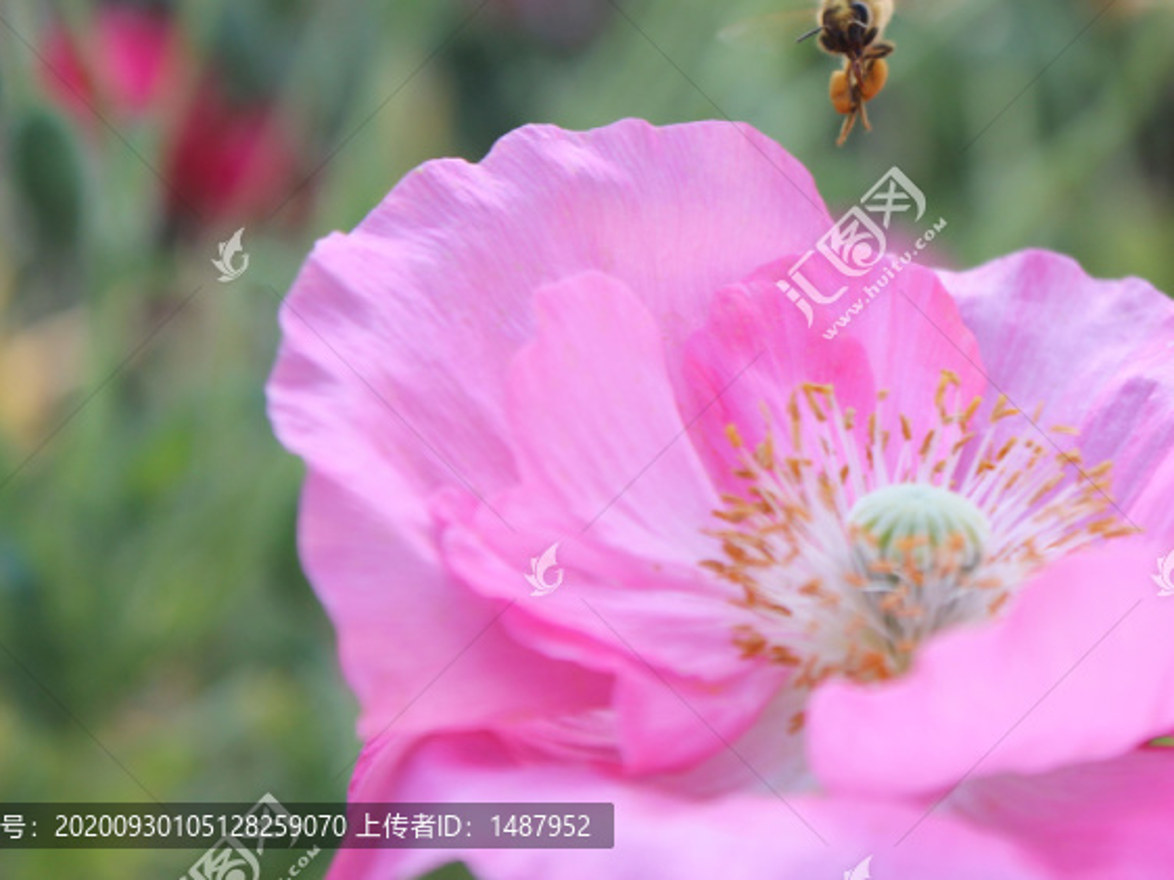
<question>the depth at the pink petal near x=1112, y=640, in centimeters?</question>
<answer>16.0 centimeters</answer>
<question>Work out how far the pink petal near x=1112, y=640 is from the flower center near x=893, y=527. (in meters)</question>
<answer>0.030 meters</answer>
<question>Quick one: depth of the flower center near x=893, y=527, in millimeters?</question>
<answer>187 millimeters</answer>
